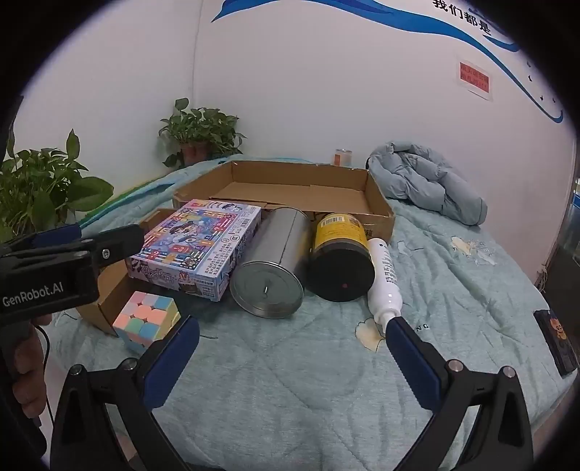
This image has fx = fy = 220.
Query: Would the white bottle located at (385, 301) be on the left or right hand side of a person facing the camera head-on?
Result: Left.
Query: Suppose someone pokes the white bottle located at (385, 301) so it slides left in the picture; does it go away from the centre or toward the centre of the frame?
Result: Toward the centre.
